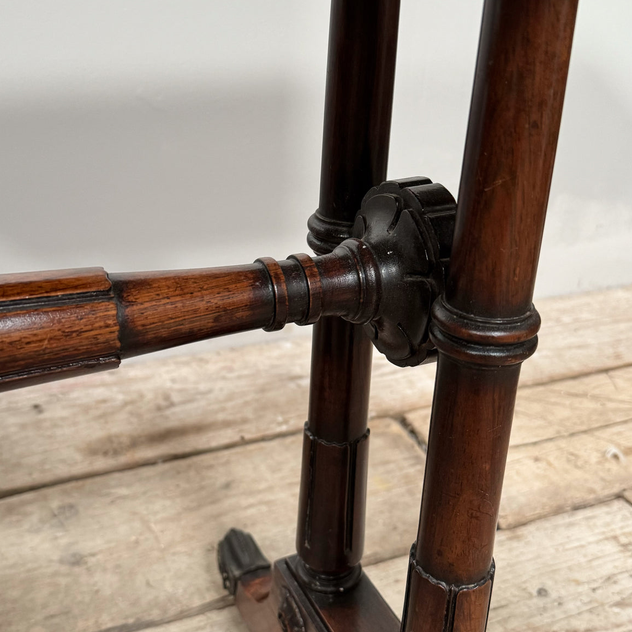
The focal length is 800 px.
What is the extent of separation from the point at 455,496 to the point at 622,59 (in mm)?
1238

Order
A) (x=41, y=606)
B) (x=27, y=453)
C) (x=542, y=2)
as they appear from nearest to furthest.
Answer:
(x=542, y=2), (x=41, y=606), (x=27, y=453)

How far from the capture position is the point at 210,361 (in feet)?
4.26

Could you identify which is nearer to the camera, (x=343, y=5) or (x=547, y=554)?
(x=343, y=5)

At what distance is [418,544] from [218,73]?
33.1 inches

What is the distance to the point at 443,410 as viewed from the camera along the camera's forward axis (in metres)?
0.51

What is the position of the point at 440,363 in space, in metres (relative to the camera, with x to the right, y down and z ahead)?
(0.08, 0.03, 0.51)

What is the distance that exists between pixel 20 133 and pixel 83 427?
42 cm

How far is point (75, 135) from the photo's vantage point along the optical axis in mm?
1140

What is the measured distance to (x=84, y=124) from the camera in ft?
3.74

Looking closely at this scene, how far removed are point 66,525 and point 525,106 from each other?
2.38ft

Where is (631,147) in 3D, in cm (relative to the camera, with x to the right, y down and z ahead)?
(63, -34, 159)

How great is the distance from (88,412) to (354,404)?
55 cm

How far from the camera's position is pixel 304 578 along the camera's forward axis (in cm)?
77

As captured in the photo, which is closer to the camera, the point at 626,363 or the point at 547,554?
the point at 547,554

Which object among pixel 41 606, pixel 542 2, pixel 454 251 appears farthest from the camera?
pixel 41 606

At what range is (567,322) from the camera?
1.49 m

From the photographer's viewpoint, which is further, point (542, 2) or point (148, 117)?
point (148, 117)

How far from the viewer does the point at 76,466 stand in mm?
1015

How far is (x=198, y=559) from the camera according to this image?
34.9 inches

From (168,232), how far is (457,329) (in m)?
0.86

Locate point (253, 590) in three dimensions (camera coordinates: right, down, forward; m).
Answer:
(-0.06, 0.28, 0.82)

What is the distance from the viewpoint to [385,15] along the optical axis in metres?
0.60
